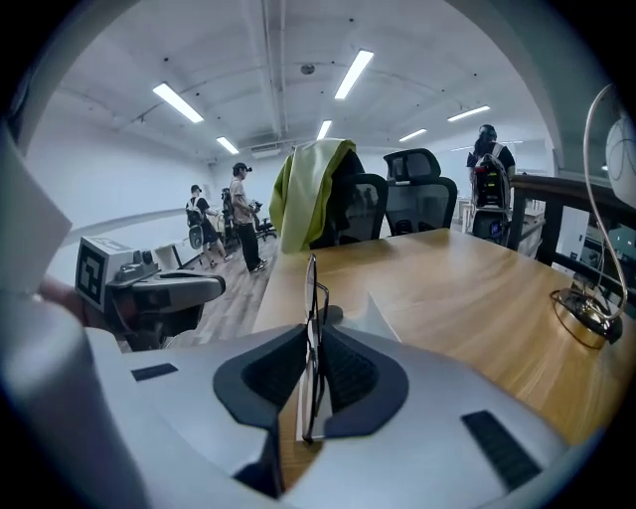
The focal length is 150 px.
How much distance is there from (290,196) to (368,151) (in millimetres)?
5396

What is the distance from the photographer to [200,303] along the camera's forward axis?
13.6 centimetres

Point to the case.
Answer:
(382, 316)

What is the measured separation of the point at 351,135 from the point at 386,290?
5788mm

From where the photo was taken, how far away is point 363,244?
56.9 cm

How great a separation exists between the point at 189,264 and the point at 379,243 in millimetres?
4170

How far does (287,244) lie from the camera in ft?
1.998

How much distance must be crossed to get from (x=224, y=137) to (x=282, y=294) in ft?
14.460

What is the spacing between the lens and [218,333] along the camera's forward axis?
110.6 centimetres

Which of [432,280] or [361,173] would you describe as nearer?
[432,280]

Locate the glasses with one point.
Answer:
[311,298]

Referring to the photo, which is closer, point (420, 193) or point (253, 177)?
point (420, 193)

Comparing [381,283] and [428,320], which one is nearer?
[428,320]

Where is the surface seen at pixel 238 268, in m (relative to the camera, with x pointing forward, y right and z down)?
(2.539, -1.417, 0.313)

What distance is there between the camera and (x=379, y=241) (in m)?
0.575

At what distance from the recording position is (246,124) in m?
3.197

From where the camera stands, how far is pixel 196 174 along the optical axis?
370.4 cm

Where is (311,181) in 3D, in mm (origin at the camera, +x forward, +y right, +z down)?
(510, -20, -253)

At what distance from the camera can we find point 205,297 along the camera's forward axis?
14.0 centimetres
